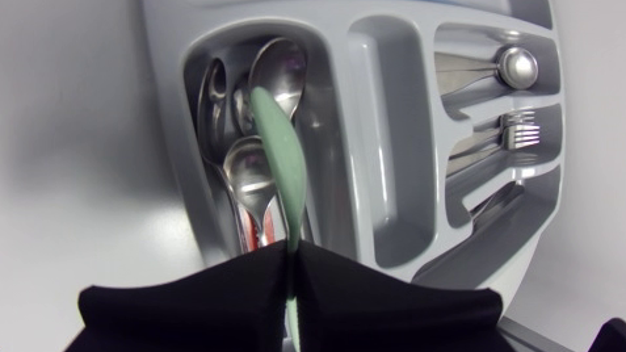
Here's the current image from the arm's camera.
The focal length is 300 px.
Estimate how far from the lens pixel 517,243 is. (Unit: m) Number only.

0.227

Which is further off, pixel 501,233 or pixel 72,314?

pixel 501,233

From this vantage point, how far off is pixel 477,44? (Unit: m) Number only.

0.209

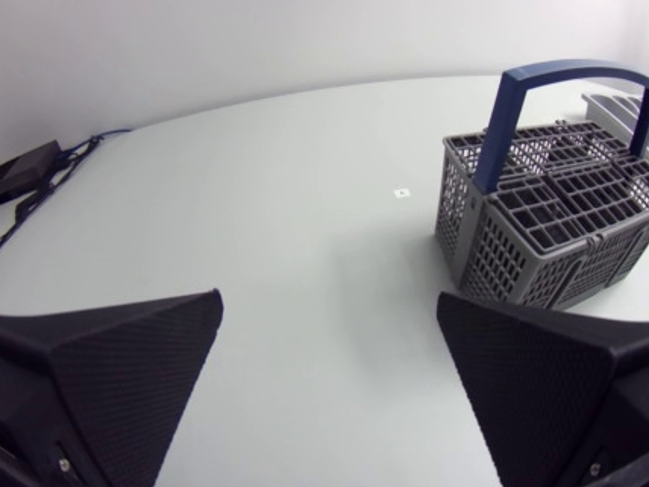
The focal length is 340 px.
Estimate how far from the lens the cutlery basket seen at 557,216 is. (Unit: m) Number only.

0.209

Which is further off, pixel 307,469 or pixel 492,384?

pixel 307,469

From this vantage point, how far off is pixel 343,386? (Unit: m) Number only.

0.264

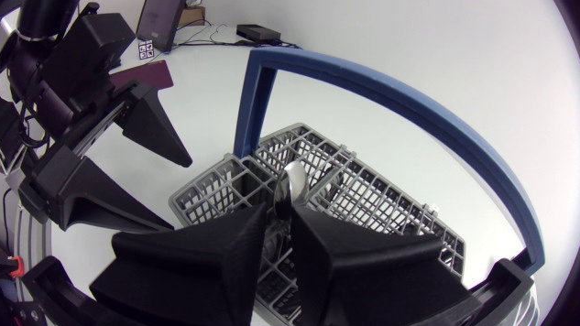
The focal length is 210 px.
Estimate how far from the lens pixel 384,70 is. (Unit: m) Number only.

0.579

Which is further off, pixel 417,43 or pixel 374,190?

pixel 417,43

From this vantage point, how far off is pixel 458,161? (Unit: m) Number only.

0.466

